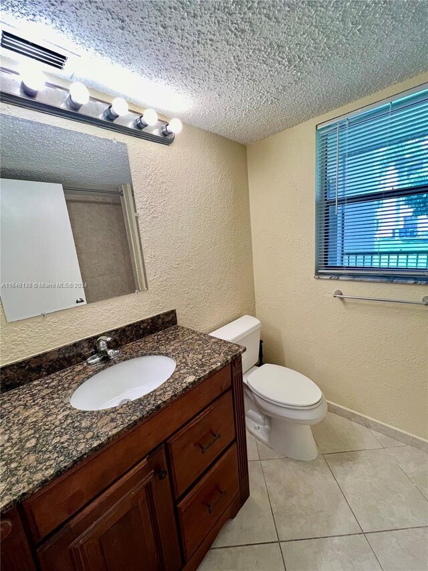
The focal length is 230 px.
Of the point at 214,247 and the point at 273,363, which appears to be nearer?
the point at 214,247

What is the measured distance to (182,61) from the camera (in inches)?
36.6

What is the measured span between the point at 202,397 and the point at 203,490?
1.30 ft

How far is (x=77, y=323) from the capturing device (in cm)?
107

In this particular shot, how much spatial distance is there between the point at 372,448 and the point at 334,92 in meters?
2.11

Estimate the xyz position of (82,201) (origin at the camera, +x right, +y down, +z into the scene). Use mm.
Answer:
(-598, -380, 1055)

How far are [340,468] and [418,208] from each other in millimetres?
1545

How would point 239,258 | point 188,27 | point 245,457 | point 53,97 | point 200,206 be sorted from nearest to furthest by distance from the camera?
point 188,27 → point 53,97 → point 245,457 → point 200,206 → point 239,258

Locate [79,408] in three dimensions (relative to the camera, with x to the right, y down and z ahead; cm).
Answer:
(-50, 46, 86)

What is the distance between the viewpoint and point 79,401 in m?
0.88

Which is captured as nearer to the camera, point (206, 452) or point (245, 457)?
point (206, 452)

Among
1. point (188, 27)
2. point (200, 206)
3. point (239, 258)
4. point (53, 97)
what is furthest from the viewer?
point (239, 258)

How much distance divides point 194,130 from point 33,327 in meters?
1.40

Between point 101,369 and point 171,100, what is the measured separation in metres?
1.35

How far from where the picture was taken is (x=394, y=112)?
1245mm

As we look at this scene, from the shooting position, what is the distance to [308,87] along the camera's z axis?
1.16 meters

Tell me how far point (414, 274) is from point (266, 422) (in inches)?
51.7

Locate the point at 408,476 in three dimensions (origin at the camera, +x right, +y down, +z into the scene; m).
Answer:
(1.09, 1.07, 1.30)

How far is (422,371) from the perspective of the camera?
1354 millimetres

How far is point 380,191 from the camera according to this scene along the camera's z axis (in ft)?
4.45

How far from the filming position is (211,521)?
1.01 m

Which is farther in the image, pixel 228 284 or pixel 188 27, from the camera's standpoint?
pixel 228 284

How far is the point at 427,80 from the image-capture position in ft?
3.70
